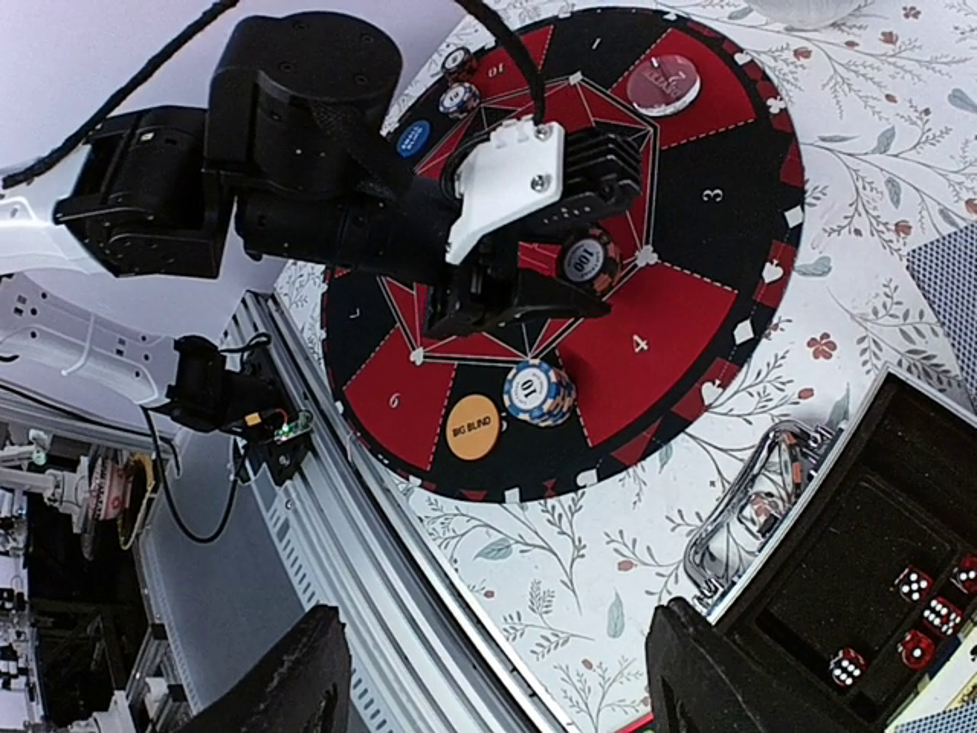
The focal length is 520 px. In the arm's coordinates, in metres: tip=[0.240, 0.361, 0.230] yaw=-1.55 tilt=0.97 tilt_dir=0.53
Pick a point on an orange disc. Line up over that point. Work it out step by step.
Orange disc: pixel (473, 426)
Where the gripper would land: (722, 564)
Error right in the image ≈ -0.168 m
Error up in the image ≈ 0.109 m
Image right, in the arm's axes = (cos(yaw), sin(yaw)) = (cos(-1.55), sin(-1.55)) = (0.021, -1.000)
Image up, in the arm's axes = (-sin(yaw), cos(yaw)) = (1.000, 0.021)
Move = error right × image right + error up × image up = -0.168 × (0.021, -1.000) + 0.109 × (1.000, 0.021) = (0.105, 0.170) m
Goal = tip + move = (0.240, 0.361) + (0.105, 0.170) = (0.345, 0.531) m
Length of the move = √(0.105² + 0.170²) = 0.200 m
Lined up to begin with (within 0.02 m)? 0.200 ≥ 0.02, so no
